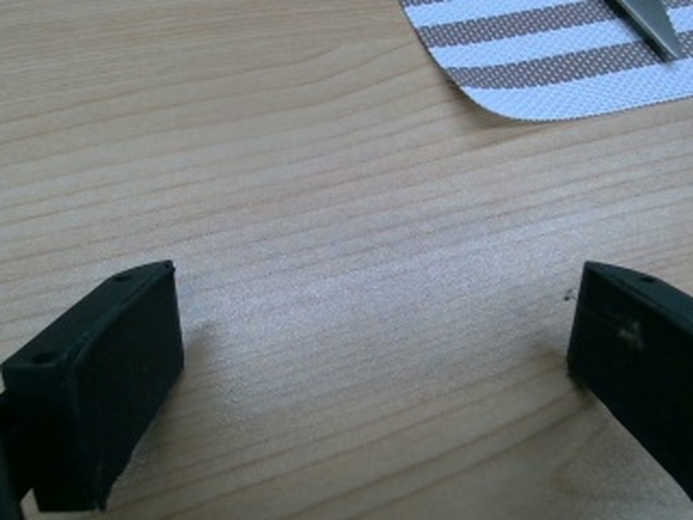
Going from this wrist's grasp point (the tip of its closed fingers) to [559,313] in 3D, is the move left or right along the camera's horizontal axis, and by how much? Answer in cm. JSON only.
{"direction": "right", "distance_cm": 4.3}

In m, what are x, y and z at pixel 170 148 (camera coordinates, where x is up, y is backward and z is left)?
(0.031, -0.127, 0.048)

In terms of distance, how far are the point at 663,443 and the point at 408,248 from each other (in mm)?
62

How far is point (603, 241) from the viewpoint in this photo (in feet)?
0.39

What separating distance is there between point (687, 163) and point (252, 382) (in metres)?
0.13

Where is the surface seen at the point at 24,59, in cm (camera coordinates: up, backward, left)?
(6.2, -14.1, 10.0)

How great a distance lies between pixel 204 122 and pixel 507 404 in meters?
0.11

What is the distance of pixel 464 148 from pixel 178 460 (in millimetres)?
103

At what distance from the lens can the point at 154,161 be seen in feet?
0.41

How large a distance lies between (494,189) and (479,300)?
3.2 centimetres

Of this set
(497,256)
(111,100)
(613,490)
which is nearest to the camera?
(613,490)

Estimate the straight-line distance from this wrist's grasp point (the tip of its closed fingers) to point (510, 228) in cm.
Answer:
3.8

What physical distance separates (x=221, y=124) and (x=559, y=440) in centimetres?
11.4

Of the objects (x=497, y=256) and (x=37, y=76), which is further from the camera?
(x=37, y=76)

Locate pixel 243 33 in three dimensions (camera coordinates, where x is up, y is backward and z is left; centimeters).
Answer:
(7.3, -14.9, 3.3)

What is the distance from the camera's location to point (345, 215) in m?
0.12

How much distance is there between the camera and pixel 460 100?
0.453ft

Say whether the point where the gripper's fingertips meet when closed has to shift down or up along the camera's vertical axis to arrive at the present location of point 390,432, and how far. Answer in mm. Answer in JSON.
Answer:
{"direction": "down", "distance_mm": 27}

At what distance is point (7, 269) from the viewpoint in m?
0.11

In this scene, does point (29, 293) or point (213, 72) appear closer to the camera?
point (29, 293)

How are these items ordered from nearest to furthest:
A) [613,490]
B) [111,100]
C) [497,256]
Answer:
1. [613,490]
2. [497,256]
3. [111,100]

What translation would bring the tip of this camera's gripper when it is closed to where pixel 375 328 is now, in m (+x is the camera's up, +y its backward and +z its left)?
(-0.008, 0.009, -0.001)

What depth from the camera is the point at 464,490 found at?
0.296 ft

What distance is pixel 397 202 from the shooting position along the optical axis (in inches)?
4.76

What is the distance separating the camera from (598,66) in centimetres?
14.6

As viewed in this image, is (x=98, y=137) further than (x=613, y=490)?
Yes

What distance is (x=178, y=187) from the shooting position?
0.12 m
